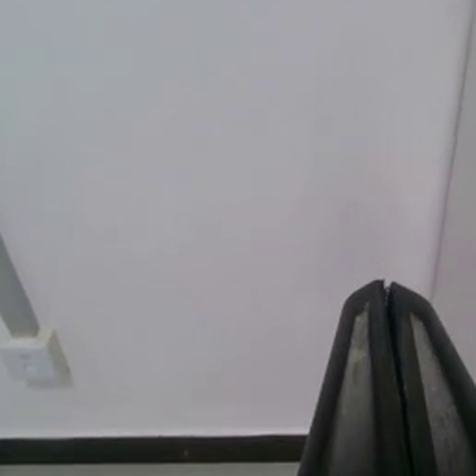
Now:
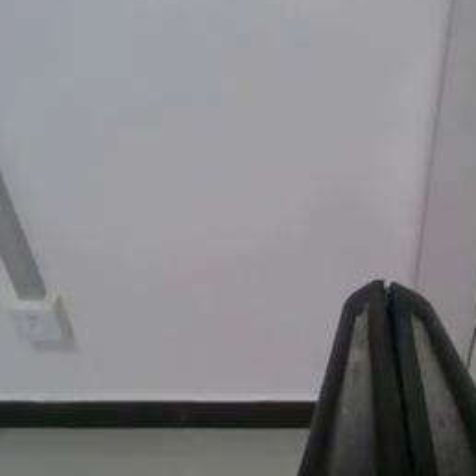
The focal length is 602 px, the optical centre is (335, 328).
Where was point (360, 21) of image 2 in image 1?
[371, 43]
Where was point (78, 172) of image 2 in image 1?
[70, 206]
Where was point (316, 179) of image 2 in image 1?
[324, 210]
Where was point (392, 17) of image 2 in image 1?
[405, 39]
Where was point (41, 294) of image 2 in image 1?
[34, 330]
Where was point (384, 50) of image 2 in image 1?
[397, 74]
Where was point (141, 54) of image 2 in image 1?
[134, 82]
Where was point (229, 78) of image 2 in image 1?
[230, 106]
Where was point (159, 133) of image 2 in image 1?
[155, 165]
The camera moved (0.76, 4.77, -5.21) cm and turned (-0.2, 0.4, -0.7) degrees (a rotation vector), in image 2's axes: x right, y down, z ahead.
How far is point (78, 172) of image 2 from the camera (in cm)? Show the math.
Same point in image 1: (70, 206)
Lens distortion: small
Without the rotation = (70, 206) rotated by (0.2, -0.4, 0.7) degrees = (66, 200)
Disparity in y = 200 − 172 = 28 px
Pixels from centre = 200 − 328 = -128 px
Depth = (focal length × move down − pixels from centre × move ahead) / disparity = (602 × 4.77 − (-128) × (-5.21)) / 28 = (2871.54 − 666.88) / 28 = 2204.66 / 28 = 78.7 cm
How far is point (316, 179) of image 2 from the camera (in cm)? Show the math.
Same point in image 1: (324, 210)
Lens distortion: small
Without the rotation = (324, 210) rotated by (0.2, -0.4, 0.7) degrees = (321, 208)
Disparity in y = 208 − 179 = 29 px
Pixels from centre = 208 − 328 = -120 px
Depth = (focal length × move down − pixels from centre × move ahead) / disparity = (602 × 4.77 − (-120) × (-5.21)) / 29 = (2871.54 − 625.2) / 29 = 2246.34 / 29 = 77.5 cm
